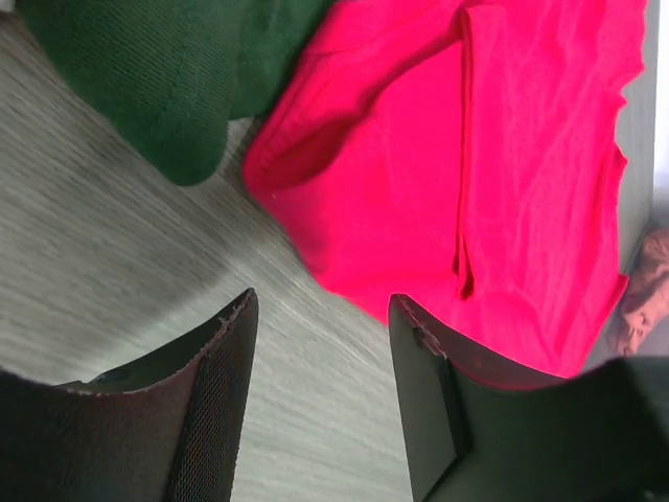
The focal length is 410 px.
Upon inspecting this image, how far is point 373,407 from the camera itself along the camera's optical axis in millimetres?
254

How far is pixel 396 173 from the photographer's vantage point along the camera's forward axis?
0.627ft

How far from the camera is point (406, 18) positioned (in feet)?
0.581

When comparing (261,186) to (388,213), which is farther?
(388,213)

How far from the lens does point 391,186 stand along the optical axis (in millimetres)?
188

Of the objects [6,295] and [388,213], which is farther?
[388,213]

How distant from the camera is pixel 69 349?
12.9 centimetres

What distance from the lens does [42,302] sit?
0.121 meters

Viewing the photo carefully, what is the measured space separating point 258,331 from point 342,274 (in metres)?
0.045

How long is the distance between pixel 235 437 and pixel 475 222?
18.3 cm

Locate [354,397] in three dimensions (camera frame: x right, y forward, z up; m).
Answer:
(0.011, 0.238, -0.084)

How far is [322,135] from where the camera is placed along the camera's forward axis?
0.161m

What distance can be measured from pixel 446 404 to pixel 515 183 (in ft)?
0.800

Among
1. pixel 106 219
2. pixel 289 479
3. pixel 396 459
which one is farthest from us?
pixel 396 459

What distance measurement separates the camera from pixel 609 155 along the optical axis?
0.412m

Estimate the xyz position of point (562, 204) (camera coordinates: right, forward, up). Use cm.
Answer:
(21.2, 38.1, 4.6)

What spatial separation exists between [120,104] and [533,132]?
29.0 cm

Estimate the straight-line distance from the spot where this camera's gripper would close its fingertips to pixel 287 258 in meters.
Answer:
0.038

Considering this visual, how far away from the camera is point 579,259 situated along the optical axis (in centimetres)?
45.7

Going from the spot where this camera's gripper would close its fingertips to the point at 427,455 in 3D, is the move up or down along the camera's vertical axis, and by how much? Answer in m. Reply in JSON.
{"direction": "down", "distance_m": 0.029}

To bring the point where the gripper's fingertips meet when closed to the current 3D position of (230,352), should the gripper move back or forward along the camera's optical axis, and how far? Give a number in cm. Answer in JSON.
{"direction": "back", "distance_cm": 4.4}

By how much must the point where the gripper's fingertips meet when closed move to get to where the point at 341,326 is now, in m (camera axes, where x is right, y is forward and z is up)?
(0.006, 0.064, -0.020)

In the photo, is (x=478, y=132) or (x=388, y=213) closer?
(x=388, y=213)

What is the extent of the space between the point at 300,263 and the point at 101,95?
0.375 feet

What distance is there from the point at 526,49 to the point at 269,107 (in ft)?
0.644

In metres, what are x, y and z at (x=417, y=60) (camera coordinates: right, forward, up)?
(0.038, 0.188, 0.089)

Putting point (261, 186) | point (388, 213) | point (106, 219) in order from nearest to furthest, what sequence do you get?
point (106, 219) → point (261, 186) → point (388, 213)
